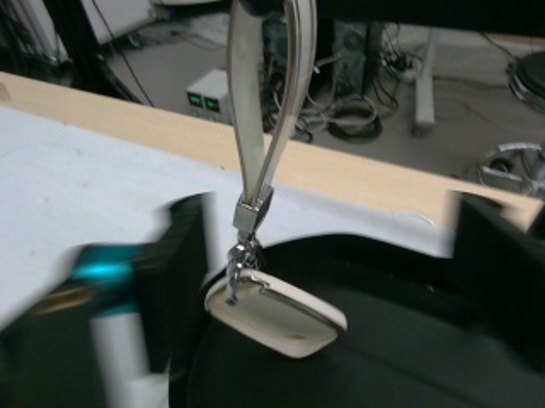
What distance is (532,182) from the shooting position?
1072 mm

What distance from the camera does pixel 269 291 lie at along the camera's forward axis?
0.151 metres

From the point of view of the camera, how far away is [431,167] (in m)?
1.372

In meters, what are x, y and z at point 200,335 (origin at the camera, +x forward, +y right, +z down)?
(0.214, -0.041, 0.075)

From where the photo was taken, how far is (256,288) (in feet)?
0.498

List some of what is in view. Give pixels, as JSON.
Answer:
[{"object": "cream tag", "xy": [275, 315]}]

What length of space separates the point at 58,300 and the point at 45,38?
6.793ft

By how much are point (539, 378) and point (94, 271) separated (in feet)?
0.743

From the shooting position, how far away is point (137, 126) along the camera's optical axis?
0.409 meters

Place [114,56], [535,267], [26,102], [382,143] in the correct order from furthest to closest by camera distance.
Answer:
1. [114,56]
2. [382,143]
3. [26,102]
4. [535,267]

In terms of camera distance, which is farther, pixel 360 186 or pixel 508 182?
pixel 508 182

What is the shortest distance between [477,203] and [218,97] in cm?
140.5

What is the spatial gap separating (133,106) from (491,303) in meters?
0.442

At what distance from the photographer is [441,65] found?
196.7 cm

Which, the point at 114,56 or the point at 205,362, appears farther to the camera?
the point at 114,56

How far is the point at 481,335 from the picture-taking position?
20.8 centimetres

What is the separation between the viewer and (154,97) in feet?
5.763

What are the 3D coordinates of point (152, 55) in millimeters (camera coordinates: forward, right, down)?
(2105, -671, -838)
